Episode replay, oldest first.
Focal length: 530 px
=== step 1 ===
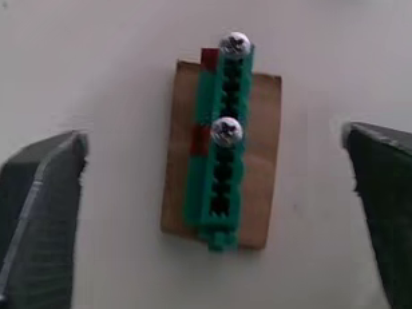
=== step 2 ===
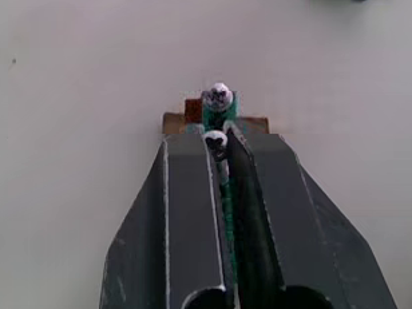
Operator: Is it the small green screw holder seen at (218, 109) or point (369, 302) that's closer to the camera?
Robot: point (369, 302)
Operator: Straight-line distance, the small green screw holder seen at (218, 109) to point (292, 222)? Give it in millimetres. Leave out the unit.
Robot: 47
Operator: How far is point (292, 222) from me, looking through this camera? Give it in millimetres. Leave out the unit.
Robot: 70
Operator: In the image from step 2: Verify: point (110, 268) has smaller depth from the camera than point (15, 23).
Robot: Yes
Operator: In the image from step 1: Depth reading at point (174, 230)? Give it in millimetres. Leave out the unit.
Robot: 117
